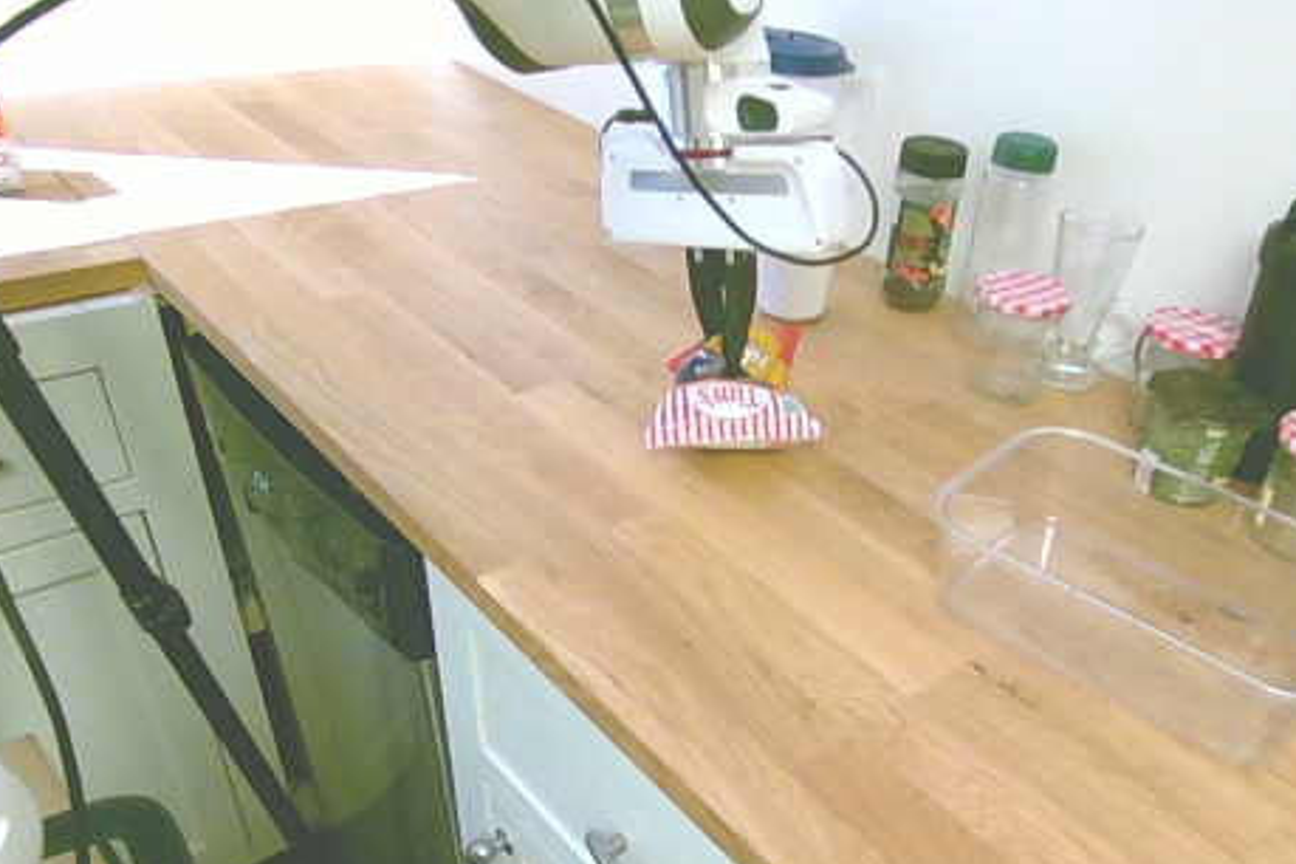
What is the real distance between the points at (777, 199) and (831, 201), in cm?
3.8
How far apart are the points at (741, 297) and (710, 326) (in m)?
0.038
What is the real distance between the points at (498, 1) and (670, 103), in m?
0.137
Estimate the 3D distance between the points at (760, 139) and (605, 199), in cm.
15.7
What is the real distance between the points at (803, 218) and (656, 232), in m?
0.132
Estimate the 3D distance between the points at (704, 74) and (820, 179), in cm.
10.3
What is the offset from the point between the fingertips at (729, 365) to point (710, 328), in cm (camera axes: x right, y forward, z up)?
-1.4, -1.8, 2.5
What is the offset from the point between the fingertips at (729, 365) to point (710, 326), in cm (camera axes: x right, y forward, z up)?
-1.4, -1.9, 2.7
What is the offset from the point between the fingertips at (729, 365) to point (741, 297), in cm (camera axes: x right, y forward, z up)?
1.1, -4.3, 4.3
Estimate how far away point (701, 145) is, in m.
0.772
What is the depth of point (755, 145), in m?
0.752
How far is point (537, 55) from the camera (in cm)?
69.2
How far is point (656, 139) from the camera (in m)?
0.803
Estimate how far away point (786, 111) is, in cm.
72.7
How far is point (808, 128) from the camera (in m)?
0.746
